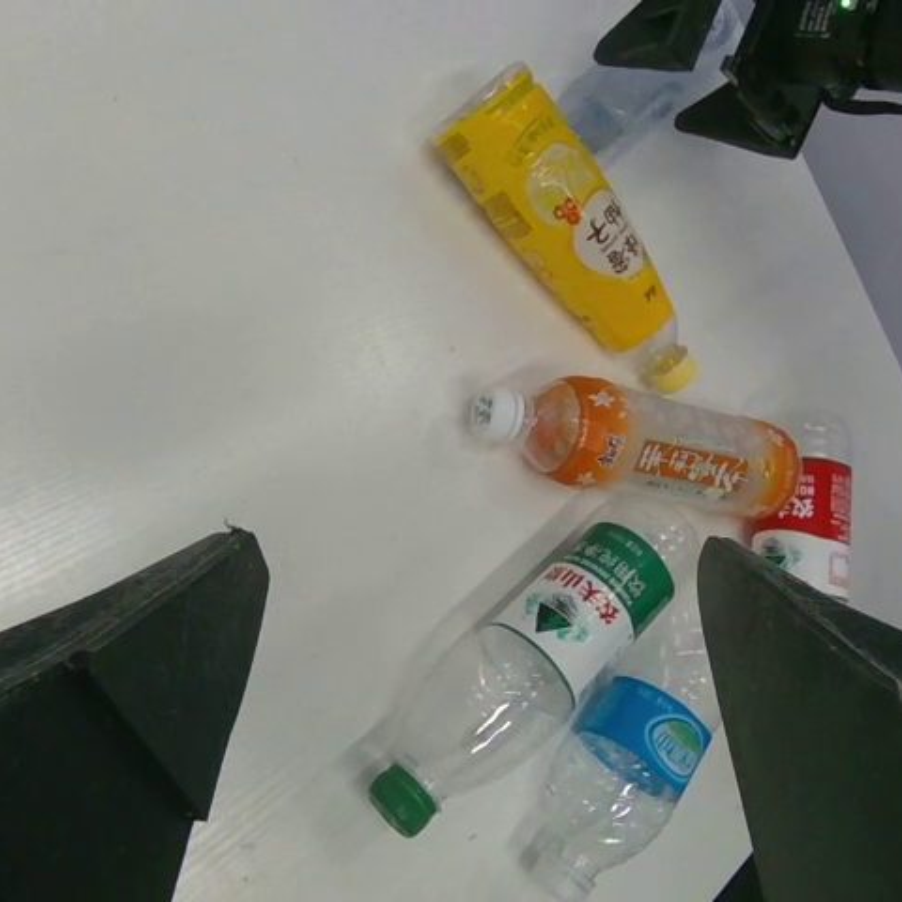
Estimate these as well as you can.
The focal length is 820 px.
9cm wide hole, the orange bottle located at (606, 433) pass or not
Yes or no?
Yes
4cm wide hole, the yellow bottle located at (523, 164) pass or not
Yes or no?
No
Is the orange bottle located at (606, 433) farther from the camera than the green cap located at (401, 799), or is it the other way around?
orange bottle
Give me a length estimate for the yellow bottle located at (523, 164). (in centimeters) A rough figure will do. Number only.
22
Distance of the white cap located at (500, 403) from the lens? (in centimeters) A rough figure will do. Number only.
43
